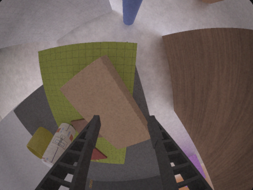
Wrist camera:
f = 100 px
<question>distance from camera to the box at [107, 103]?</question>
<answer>151 mm.</answer>
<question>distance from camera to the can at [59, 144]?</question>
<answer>172 mm.</answer>
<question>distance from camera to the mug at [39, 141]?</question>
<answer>209 mm.</answer>
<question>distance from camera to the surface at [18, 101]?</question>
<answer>963 mm.</answer>
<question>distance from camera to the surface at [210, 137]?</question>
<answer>387 mm.</answer>
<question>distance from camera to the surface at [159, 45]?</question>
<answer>742 mm.</answer>
